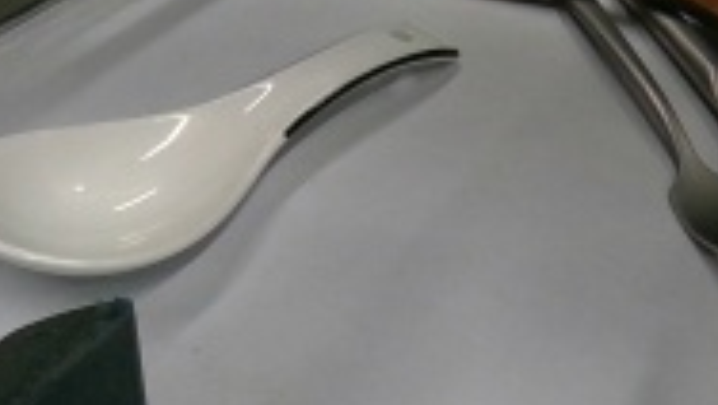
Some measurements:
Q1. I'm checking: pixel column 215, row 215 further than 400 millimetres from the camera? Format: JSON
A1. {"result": false}

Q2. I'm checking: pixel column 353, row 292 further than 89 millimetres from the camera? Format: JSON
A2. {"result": true}

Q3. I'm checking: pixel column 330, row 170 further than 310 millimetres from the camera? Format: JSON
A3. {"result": false}

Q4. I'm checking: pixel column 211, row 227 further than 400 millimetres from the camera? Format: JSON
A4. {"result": false}

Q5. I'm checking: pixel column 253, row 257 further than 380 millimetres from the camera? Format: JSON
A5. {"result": false}

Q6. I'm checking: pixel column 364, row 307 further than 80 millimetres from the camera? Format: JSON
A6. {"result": true}

